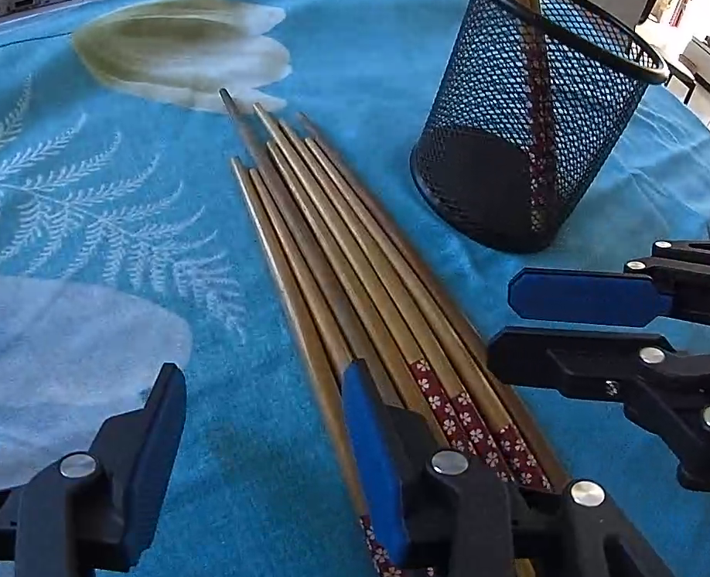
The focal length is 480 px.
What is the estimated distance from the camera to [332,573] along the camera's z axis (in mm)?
111

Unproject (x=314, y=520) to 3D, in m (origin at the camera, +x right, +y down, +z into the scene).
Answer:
(-0.009, 0.063, 0.118)

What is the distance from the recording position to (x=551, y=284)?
0.513ft

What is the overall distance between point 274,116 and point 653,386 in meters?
0.192

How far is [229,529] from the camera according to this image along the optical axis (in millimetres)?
111

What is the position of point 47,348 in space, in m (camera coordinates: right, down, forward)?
(-0.092, 0.020, 0.122)

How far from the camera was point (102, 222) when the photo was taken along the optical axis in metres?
0.154

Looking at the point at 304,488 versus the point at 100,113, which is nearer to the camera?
the point at 304,488

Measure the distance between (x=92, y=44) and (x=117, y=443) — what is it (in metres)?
0.223

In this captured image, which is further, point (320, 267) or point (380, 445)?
point (320, 267)

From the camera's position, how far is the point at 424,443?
0.093 m

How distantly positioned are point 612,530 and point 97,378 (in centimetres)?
13.3

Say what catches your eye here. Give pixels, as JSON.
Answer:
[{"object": "black mesh cup", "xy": [530, 117]}]

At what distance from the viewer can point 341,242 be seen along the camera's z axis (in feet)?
0.574

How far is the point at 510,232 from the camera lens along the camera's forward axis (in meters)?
0.192

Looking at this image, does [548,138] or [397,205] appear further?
[397,205]

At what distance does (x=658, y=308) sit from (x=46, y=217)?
223 mm

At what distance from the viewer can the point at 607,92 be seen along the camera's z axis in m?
0.136
